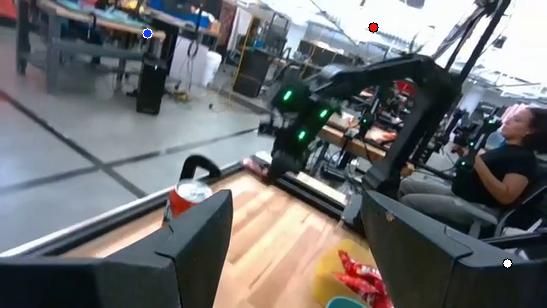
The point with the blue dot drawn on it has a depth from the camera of 11.5 ft.
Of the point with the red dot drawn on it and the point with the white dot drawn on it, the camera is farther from the point with the red dot drawn on it.
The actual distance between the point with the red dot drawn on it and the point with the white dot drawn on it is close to 17.9 ft.
